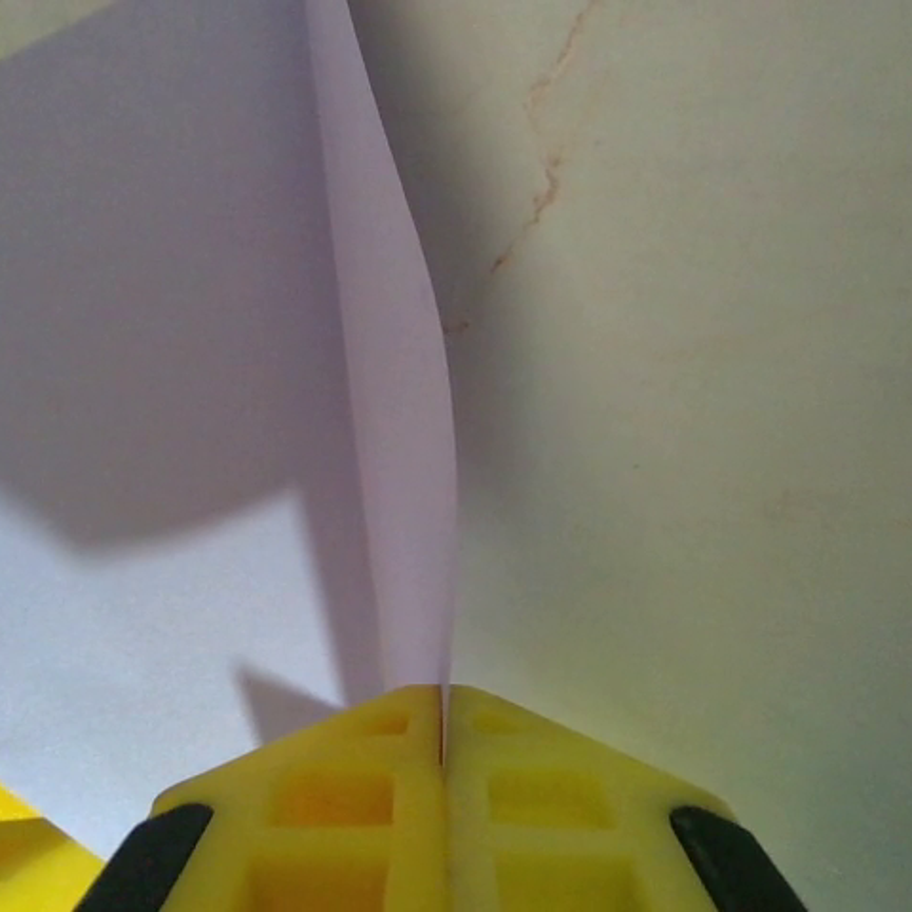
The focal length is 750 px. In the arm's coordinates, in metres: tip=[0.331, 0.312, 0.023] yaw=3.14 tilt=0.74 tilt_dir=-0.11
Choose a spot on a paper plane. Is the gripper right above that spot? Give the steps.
Paper plane: pixel (399, 477)
Going straight down, the gripper lands at: (492, 683)
Error right in the image ≈ -0.021 m
Error up in the image ≈ 0.023 m
Image right, in the arm's axes = (cos(yaw), sin(yaw)) = (cos(3.14), sin(3.14)) = (-1.000, 0.002)
Image up, in the arm's axes = (-sin(yaw), cos(yaw)) = (-0.002, -1.000)
Move = error right × image right + error up × image up = -0.021 × (-1.000, 0.002) + 0.023 × (-0.002, -1.000) = (0.021, -0.023) m
Goal = tip + move = (0.331, 0.312) + (0.021, -0.023) = (0.352, 0.289) m
Distance to move = √(0.021² + (-0.023)²) = 0.031 m
Lined up (within 0.02 m)? 0.031 ≥ 0.02, so no
